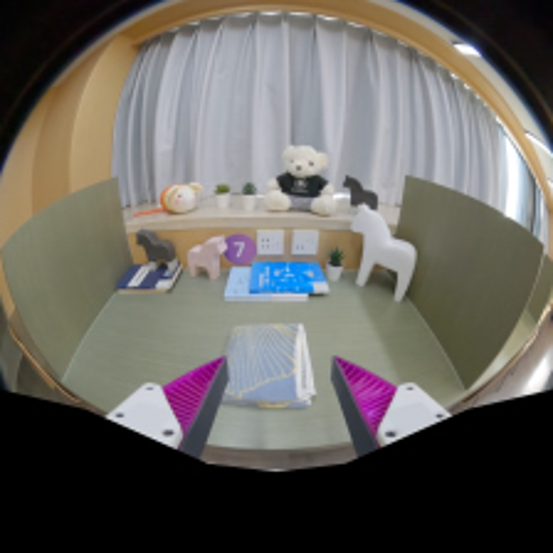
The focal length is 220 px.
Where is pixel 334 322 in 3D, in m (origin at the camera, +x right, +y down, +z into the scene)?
(0.153, 0.124, 0.555)

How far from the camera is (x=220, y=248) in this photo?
2.137 ft

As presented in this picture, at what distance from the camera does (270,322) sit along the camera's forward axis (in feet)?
1.81

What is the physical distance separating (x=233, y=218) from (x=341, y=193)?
0.68 m

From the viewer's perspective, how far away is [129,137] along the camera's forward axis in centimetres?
76.2

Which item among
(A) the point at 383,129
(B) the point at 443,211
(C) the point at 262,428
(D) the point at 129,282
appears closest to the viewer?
(C) the point at 262,428

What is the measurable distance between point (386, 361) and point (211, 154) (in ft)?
3.77

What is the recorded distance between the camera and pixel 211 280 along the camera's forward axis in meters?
0.72

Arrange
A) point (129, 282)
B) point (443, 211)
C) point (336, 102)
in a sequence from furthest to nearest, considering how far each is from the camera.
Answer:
1. point (336, 102)
2. point (129, 282)
3. point (443, 211)

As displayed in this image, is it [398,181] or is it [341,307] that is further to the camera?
[398,181]

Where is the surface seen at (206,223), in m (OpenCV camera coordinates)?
(-0.240, -0.177, 0.691)

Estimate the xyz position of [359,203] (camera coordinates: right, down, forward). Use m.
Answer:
(0.306, -0.269, 0.734)

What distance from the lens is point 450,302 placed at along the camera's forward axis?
426 millimetres

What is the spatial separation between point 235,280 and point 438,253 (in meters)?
0.63

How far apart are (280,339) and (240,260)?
0.37 meters

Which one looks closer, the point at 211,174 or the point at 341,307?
the point at 341,307

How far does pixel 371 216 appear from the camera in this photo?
23.68 inches

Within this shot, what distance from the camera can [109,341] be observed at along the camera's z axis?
1.423 ft

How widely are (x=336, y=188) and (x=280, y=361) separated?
0.93 metres

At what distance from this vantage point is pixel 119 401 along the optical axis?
30.1cm

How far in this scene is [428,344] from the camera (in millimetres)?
461

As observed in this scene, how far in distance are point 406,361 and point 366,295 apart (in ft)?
0.91

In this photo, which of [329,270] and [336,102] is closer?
[329,270]
